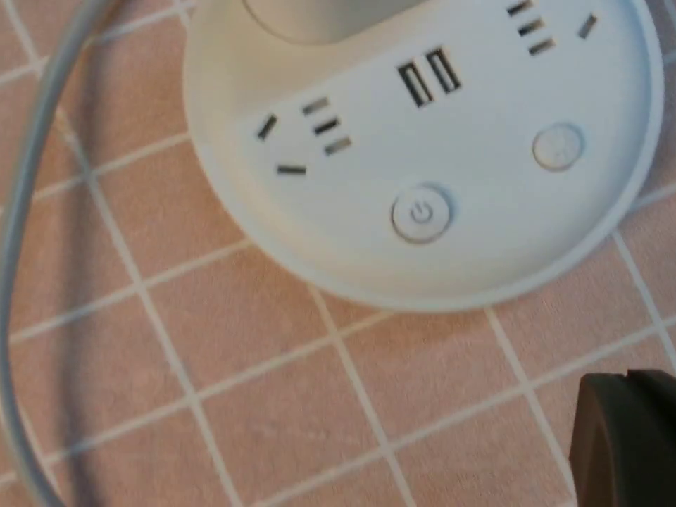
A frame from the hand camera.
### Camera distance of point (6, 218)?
about 19.3 cm

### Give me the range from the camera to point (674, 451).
about 8.8 cm

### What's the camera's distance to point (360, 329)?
about 19.1 cm

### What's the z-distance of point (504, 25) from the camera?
about 17.4 cm

